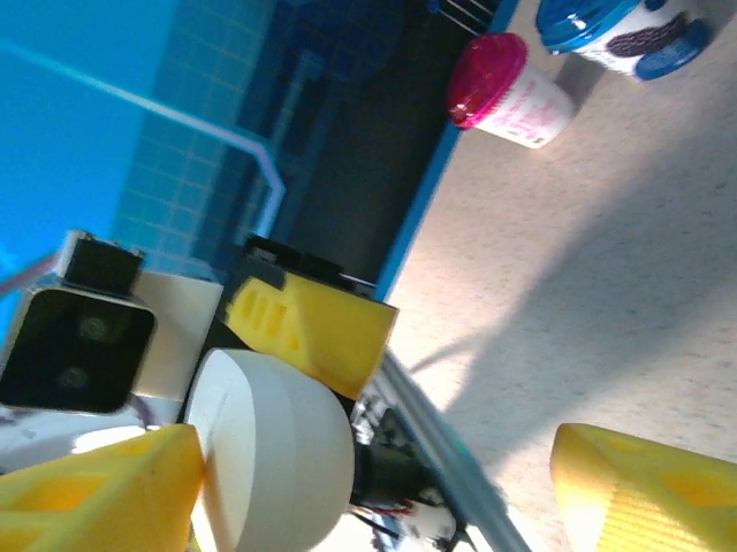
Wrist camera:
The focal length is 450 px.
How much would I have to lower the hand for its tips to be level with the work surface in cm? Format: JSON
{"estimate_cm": 26.8}
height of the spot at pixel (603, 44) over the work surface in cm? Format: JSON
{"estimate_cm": 7.4}
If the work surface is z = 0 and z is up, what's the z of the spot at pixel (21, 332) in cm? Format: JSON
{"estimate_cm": 35.2}
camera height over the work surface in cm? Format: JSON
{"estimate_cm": 31.6}
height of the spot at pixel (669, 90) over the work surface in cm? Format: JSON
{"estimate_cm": 0.0}
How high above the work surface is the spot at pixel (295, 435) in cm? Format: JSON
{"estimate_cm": 28.6}
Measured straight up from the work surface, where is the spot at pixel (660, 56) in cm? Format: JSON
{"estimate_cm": 2.8}
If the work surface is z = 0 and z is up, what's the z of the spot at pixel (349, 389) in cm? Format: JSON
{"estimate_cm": 26.9}
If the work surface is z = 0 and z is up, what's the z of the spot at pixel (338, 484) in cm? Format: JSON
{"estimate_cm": 27.4}
